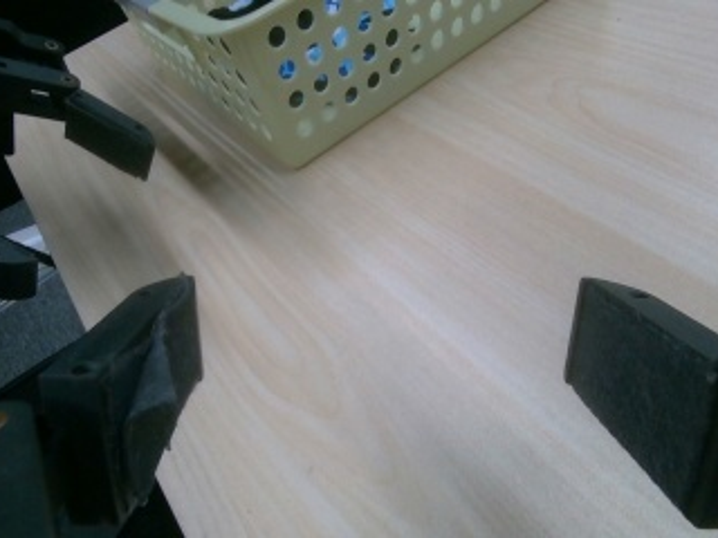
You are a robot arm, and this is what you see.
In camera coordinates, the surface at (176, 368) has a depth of 83 mm.
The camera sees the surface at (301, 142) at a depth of 241 mm.
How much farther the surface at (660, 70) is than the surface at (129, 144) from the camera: 39 mm.
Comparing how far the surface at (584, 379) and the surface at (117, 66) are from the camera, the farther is the surface at (117, 66).
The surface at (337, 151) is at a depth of 257 mm.
